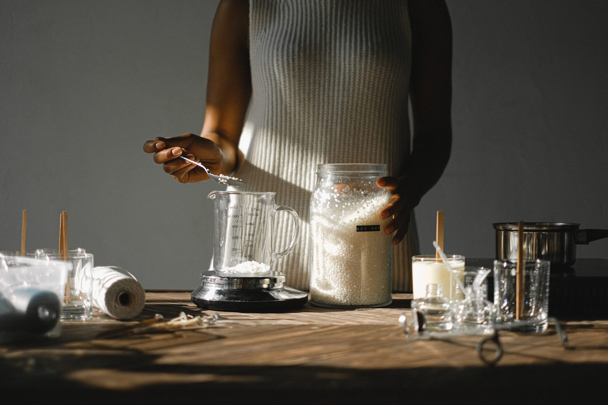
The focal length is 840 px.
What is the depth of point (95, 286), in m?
1.265
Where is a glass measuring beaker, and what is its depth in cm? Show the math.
Position in the image: (247, 231)
Opposite edges: (245, 272), (248, 191)
Apparent size = sqrt((248 - 245)^2 + (272 - 191)^2) = 81 px
Physical size ≈ 13.3 cm
Distance from the camera = focal length * physical size / apparent size = 840 * 13.3 / 81 = 137.9 cm
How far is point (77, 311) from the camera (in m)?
1.247
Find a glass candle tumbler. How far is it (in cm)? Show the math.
Position in the image: (529, 294)
Opposite edges: (515, 260), (525, 331)
Apparent size = sqrt((525 - 515)^2 + (331 - 260)^2) = 72 px
Physical size ≈ 10.1 cm
Distance from the camera = focal length * physical size / apparent size = 840 * 10.1 / 72 = 117.8 cm
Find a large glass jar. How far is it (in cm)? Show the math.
Position in the image: (349, 237)
Opposite edges: (348, 164), (352, 306)
Apparent size = sqrt((352 - 348)^2 + (306 - 164)^2) = 142 px
Physical size ≈ 22.8 cm
Distance from the camera = focal length * physical size / apparent size = 840 * 22.8 / 142 = 134.9 cm
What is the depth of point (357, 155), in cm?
170.8
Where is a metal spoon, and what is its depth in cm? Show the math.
Position in the image: (217, 177)
Opposite edges: (179, 156), (241, 185)
Apparent size = sqrt((241 - 179)^2 + (185 - 156)^2) = 68 px
Physical size ≈ 11.5 cm
Distance from the camera = focal length * physical size / apparent size = 840 * 11.5 / 68 = 142.1 cm
